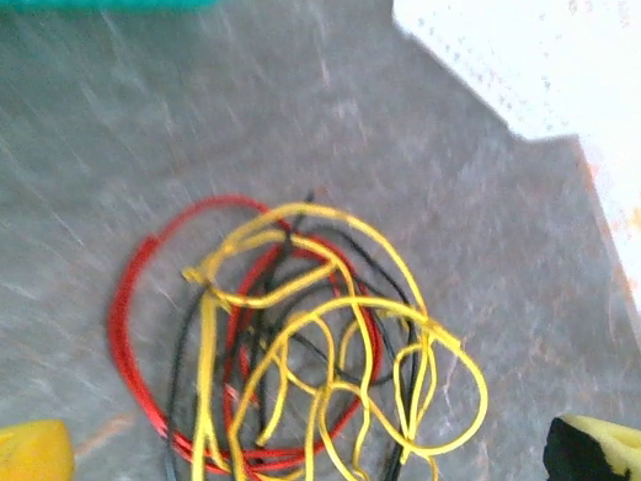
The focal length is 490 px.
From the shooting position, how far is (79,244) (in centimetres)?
18.9

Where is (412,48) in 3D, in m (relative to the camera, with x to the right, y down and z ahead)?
(0.072, -0.151, 0.392)

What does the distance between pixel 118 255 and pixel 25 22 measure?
0.345 feet

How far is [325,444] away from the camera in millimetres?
211

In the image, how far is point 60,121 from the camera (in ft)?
0.651

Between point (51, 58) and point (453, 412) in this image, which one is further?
point (453, 412)

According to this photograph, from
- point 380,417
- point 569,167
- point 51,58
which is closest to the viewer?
point 51,58

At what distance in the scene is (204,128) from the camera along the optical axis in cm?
24.4

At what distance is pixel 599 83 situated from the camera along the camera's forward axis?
14.74 inches

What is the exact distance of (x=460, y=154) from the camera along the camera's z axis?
395 millimetres

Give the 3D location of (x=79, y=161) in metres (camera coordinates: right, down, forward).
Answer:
(-0.101, -0.033, 0.199)

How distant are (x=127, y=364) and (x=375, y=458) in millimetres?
144

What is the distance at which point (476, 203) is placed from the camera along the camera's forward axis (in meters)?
0.391

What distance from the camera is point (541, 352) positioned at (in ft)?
1.293

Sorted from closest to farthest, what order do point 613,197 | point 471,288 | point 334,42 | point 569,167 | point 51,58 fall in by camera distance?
point 51,58
point 334,42
point 471,288
point 569,167
point 613,197

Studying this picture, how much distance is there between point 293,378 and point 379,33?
10.43 inches

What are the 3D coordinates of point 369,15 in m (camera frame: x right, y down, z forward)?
(0.036, -0.166, 0.366)

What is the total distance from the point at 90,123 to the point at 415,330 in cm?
21.1

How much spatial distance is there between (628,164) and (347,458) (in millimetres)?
512

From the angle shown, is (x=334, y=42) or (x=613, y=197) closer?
(x=334, y=42)

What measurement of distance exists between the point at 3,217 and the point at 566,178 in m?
0.513

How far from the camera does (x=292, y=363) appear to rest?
0.782 ft

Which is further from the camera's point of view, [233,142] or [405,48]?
[405,48]
